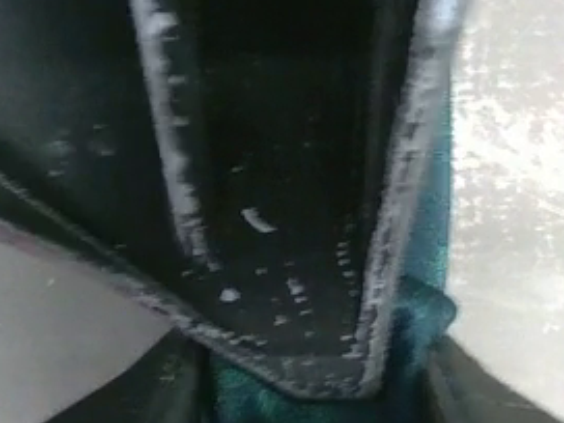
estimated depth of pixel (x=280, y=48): 76 millimeters
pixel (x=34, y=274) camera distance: 151 millimeters
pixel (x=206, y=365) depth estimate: 127 millimeters
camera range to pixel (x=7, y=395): 156 millimeters
